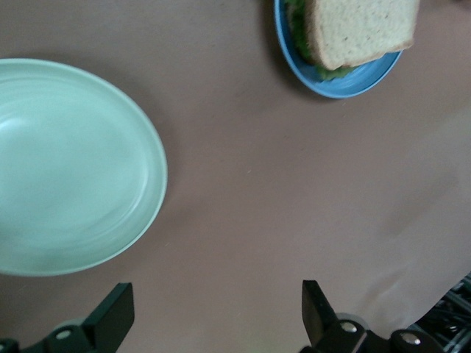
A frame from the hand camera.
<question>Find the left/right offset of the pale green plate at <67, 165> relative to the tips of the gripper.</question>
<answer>150 mm left.</answer>
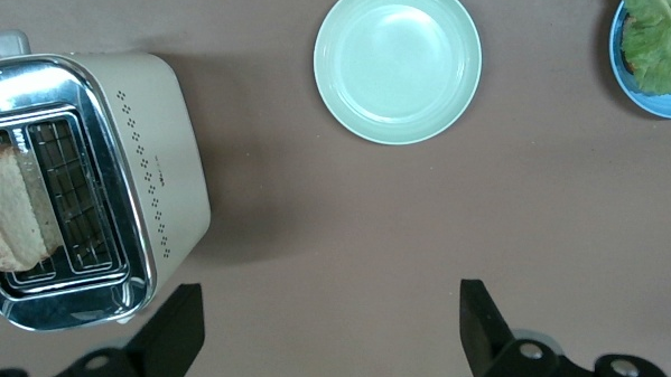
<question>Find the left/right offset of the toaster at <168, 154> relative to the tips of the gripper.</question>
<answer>193 mm left.</answer>
